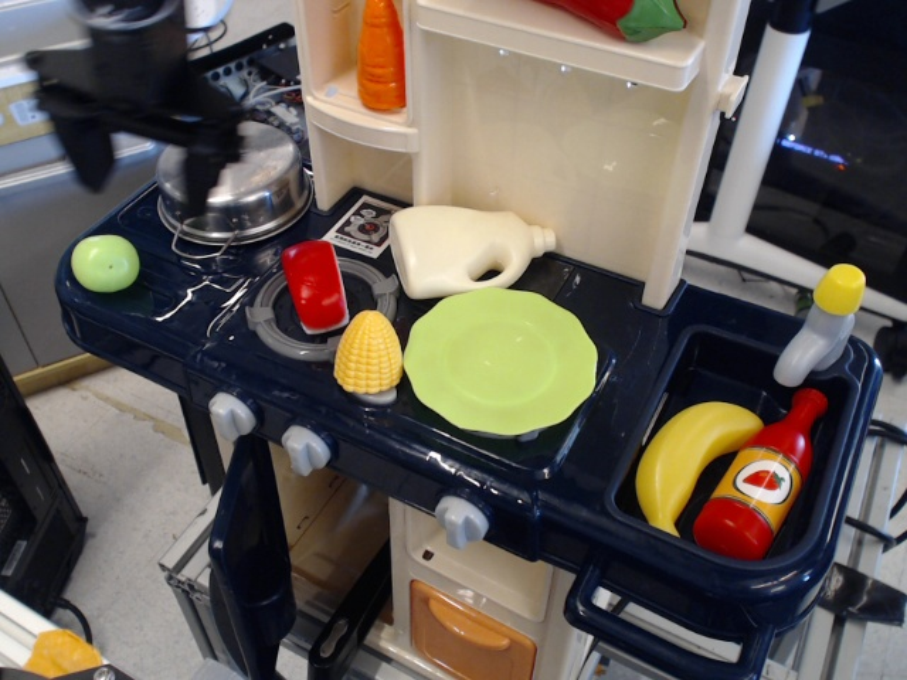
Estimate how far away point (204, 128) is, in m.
0.397
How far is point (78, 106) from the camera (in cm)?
39.9
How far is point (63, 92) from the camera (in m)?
0.395
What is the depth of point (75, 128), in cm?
39.9
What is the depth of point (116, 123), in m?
0.405
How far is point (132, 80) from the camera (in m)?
0.373
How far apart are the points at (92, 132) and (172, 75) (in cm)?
6.1
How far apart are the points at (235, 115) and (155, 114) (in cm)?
4.5
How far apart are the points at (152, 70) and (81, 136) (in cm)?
6.2
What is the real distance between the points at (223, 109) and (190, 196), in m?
0.053
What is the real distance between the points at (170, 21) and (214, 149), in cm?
6.1
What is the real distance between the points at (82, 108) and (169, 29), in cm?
6.3
